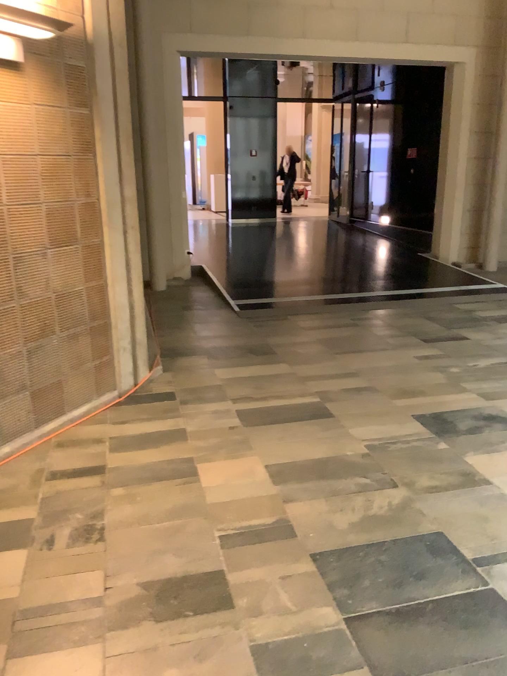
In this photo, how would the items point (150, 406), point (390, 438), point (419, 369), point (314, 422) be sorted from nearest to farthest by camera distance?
point (390, 438) < point (314, 422) < point (150, 406) < point (419, 369)

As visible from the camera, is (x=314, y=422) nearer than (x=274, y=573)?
No

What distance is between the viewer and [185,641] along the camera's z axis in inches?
72.6

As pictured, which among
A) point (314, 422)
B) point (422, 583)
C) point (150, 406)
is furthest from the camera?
point (150, 406)

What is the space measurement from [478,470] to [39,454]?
7.61ft

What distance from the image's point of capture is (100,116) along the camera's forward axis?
3.40m

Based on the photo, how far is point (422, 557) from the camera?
2230 millimetres

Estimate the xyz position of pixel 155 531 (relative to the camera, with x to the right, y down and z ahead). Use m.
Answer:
(-0.42, 0.84, 2.42)

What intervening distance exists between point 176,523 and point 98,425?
1.16m

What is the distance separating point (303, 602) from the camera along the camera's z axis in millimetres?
2004

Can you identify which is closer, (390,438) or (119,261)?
(390,438)

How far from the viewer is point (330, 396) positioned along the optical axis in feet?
12.6

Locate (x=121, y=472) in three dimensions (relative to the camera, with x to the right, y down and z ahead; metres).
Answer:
(-0.68, 0.70, 2.89)

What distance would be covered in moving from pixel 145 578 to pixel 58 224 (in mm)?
1994

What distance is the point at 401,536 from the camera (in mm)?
2361

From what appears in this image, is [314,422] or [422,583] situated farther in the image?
[314,422]

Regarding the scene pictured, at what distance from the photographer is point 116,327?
3.81 m

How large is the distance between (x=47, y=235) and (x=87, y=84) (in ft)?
3.13

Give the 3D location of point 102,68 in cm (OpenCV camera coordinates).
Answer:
(-90, -158, 333)

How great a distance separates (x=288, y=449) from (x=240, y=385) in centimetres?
100

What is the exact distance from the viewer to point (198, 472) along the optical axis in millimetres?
2877

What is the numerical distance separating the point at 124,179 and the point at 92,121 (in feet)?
1.39

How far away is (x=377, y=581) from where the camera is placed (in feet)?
6.90
